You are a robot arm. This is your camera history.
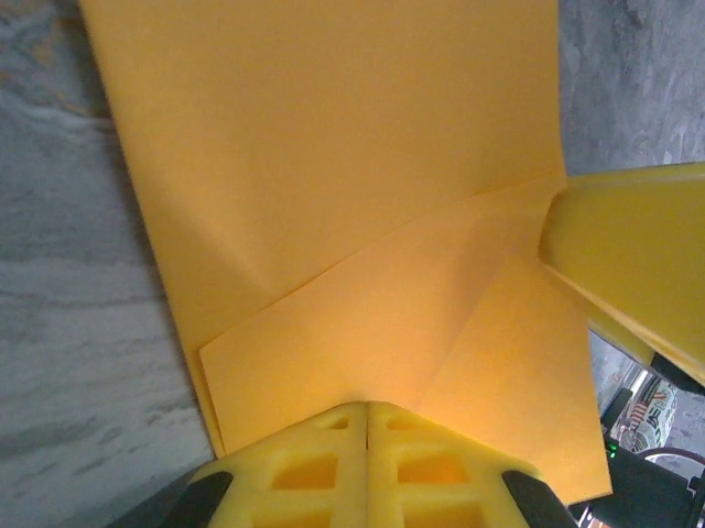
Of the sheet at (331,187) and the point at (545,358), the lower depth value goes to the sheet at (331,187).
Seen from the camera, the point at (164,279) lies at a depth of 2.1 inches.
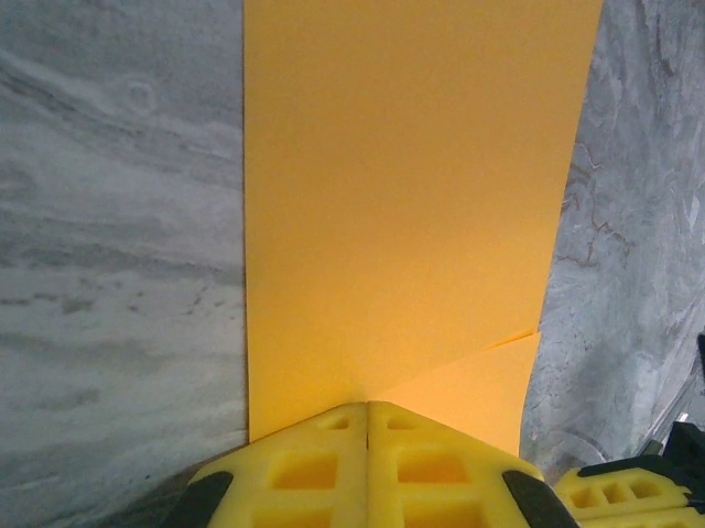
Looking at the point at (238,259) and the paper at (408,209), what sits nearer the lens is the point at (238,259).
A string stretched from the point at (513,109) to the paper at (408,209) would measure 1.7 inches.
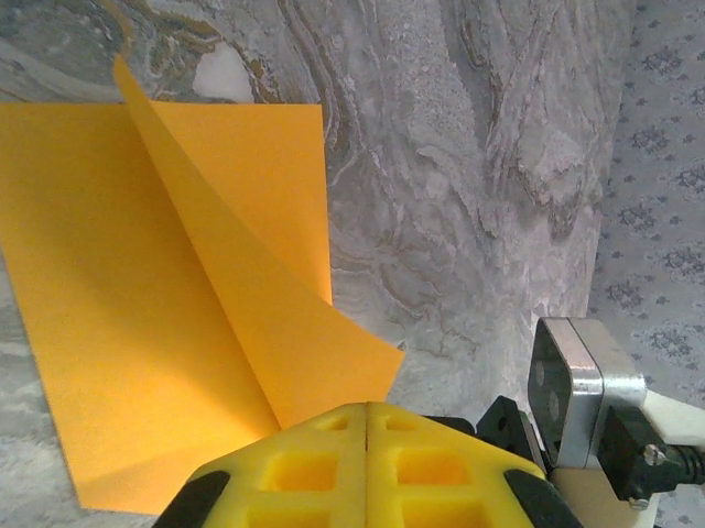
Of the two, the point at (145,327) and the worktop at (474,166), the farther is the worktop at (474,166).
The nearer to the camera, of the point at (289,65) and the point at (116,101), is the point at (116,101).
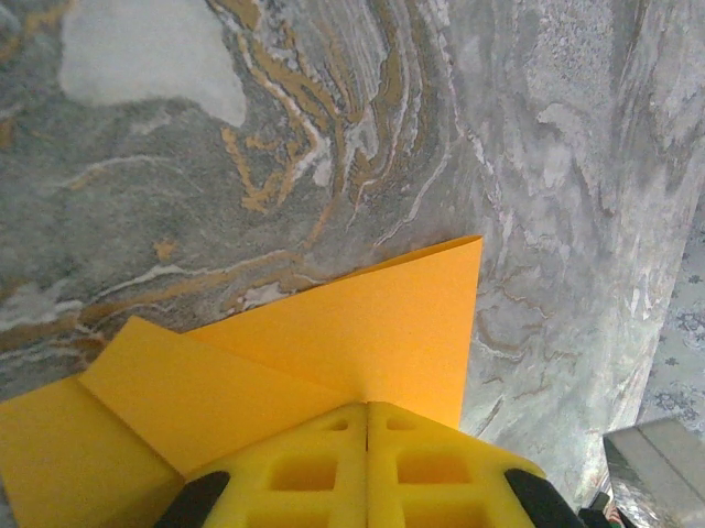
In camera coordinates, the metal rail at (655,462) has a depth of 4.9 inches.
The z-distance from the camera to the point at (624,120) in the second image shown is 6.3 inches.
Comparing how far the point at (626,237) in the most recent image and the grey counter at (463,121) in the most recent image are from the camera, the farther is the point at (626,237) in the most recent image.
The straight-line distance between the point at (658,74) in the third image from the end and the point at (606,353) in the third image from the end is 5.2 inches.
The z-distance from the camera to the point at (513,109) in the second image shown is 4.1 inches.
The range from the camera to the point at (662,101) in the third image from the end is 7.3 inches.
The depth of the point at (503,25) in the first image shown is 3.6 inches.
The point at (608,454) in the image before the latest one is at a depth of 5.3 inches.
